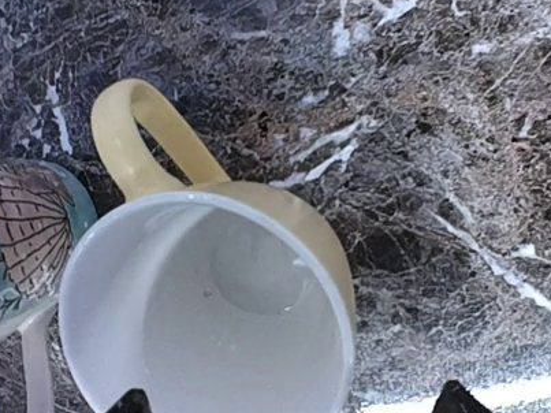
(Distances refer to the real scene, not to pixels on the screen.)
Please compute the straight-line distance between pixel [248, 356] and pixel [115, 305]. 6.1 cm.
What's the range from the camera to pixel [248, 356]? 18.0 cm.
Which of pixel [239, 231] and pixel [331, 400] is at the front, depth-wise? Pixel [331, 400].
Give me the range from the camera to pixel [115, 305]. 14.3 cm.
Estimate depth: pixel [510, 58]. 18.3 cm.
